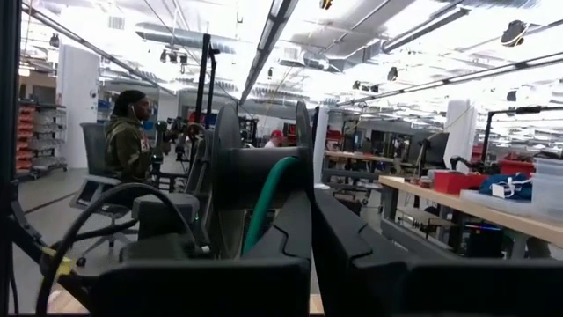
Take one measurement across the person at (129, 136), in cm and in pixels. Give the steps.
Actual size: about 29.7 cm
Edges: (106, 136), (145, 136)
Size in pixels = 145 - 106 = 39 px
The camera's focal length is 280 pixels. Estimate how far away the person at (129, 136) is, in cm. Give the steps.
Distance from the camera = focal length * actual size / size in pixels = 280 * 29.7 / 39 = 213.2 cm
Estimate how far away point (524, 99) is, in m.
3.79
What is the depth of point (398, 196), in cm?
195.4
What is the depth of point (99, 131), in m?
2.34
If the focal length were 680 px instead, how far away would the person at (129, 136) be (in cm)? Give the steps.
Distance from the camera = focal length * actual size / size in pixels = 680 * 29.7 / 39 = 517.8 cm
